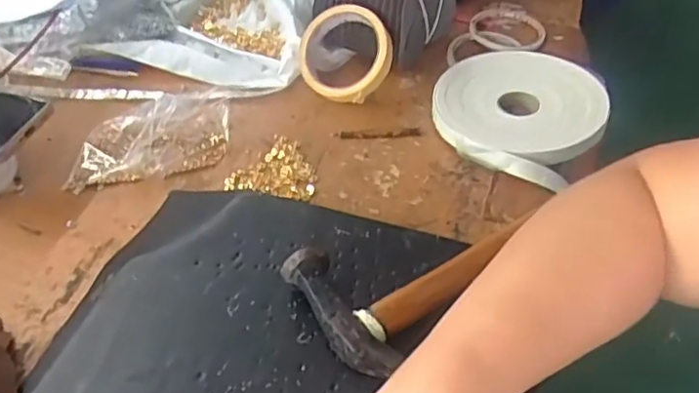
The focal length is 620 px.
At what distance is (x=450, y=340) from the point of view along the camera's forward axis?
11.62 inches

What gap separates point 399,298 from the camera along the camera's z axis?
16.01 inches

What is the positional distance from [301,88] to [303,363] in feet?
1.001

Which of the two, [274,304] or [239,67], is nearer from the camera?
[274,304]

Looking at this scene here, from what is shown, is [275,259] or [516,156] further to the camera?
[516,156]

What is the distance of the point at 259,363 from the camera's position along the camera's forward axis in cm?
40.9

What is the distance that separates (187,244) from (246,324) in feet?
0.291

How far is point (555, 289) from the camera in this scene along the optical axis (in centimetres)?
30.7

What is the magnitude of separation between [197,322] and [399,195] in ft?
0.670

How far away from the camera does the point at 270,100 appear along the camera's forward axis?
62.3 centimetres

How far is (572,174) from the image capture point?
1.799 ft

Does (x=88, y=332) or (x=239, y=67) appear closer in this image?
(x=88, y=332)

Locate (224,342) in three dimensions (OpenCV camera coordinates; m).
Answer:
(-0.083, 0.098, 0.417)

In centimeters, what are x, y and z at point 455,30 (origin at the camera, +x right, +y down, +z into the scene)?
(12.4, -19.4, 72.4)

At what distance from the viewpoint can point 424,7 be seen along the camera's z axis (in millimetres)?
637

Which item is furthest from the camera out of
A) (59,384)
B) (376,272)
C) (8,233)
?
(8,233)

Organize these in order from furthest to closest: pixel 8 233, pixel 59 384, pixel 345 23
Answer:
pixel 345 23 → pixel 8 233 → pixel 59 384

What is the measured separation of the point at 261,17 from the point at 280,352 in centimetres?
47.2

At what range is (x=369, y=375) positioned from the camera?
1.299 feet

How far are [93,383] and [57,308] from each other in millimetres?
91

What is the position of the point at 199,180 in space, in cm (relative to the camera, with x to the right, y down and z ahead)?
(-13.2, -1.4, 55.1)

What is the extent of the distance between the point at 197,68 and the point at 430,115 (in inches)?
9.71

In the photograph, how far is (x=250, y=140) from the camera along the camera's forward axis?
59.2 cm
